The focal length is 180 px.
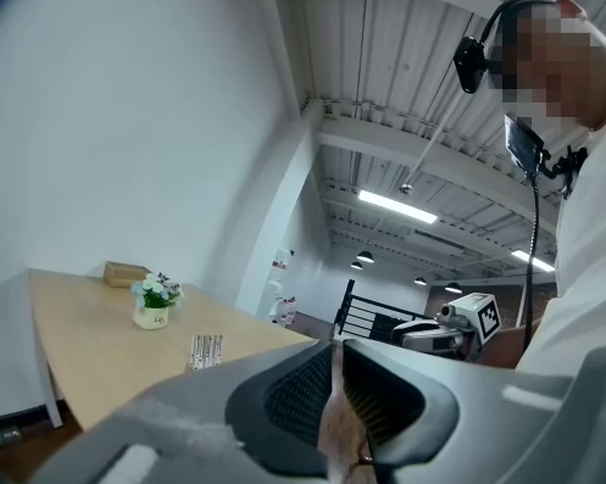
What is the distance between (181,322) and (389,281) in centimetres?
403.6

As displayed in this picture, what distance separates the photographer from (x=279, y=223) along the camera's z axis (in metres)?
1.752

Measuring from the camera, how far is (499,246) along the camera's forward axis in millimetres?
2303

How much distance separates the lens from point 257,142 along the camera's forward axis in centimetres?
143.4

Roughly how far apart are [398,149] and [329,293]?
3.261 meters

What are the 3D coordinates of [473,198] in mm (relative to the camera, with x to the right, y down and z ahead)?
(2291, -620, 1841)

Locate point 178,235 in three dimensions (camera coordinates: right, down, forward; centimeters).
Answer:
(-76.4, -3.8, 105.1)

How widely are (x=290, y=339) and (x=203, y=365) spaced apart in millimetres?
605

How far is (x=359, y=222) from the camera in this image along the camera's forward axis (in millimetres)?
3898

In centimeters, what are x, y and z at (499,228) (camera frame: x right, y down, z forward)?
(315.1, -23.5, 200.0)

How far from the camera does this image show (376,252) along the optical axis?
3.997 m

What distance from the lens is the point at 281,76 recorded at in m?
1.287

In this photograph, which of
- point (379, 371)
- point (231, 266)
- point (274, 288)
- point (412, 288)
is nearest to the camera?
point (379, 371)

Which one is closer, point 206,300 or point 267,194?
point 206,300

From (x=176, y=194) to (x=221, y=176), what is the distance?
1.185 ft

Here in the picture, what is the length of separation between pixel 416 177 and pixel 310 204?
170.8cm

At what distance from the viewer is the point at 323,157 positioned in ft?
8.627

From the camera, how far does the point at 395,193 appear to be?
263.5 cm

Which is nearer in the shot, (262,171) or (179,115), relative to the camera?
(179,115)

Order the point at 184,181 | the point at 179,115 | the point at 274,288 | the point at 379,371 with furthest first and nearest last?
the point at 274,288
the point at 184,181
the point at 179,115
the point at 379,371

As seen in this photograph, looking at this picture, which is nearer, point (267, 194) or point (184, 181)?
point (184, 181)

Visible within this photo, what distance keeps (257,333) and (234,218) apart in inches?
37.60

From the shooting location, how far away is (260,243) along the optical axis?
1.541 m
